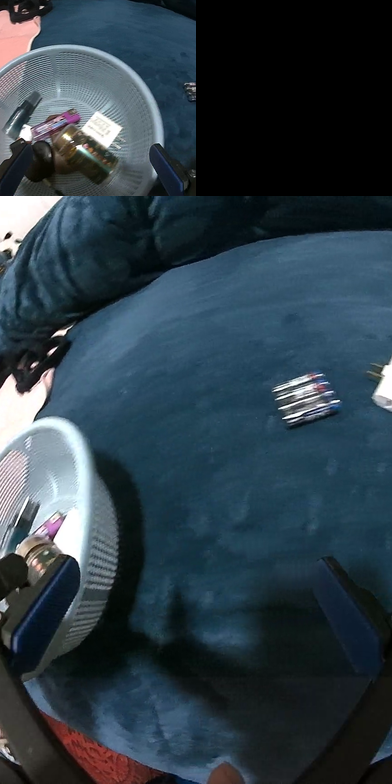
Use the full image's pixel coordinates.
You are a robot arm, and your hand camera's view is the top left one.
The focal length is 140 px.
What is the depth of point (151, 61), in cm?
29.4
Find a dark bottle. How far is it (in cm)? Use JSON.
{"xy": [22, 112], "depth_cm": 20.5}
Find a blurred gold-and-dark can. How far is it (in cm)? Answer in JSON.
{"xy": [86, 155], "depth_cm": 15.3}
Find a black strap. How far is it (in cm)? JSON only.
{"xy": [29, 8], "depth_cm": 39.9}
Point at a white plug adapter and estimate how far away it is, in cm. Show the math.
Position in the image: (102, 129)
Endpoints: (88, 119), (115, 138)
Apparent size = sqrt((115 - 88)^2 + (138 - 119)^2) = 33 px
Real size: about 4.5 cm
Distance = focal length * real size / apparent size = 140 * 4.5 / 33 = 19.1 cm
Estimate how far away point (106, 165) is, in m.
0.150
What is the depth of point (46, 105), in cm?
23.6
